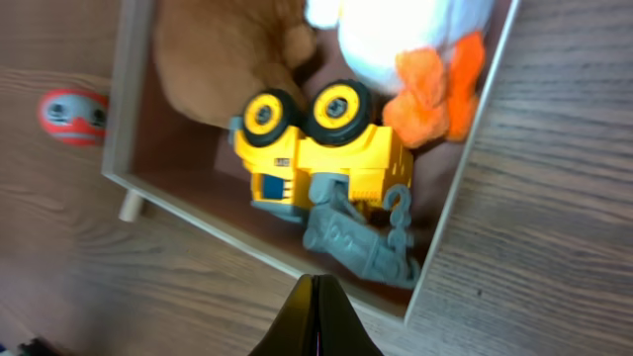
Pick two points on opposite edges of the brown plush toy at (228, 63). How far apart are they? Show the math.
True size ≈ 8.5 cm
Endpoints: (156, 63), (301, 63)
Apparent size = 301 - 156 = 145 px
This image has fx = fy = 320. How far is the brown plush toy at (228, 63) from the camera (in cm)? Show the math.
Distance = focal length × true size / apparent size = 320 × 8.5 / 145 = 18.8 cm
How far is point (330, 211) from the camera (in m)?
0.152
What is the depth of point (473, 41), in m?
0.140
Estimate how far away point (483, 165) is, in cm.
18.6
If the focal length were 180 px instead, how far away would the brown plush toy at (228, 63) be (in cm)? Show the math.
Distance = focal length × true size / apparent size = 180 × 8.5 / 145 = 10.6 cm
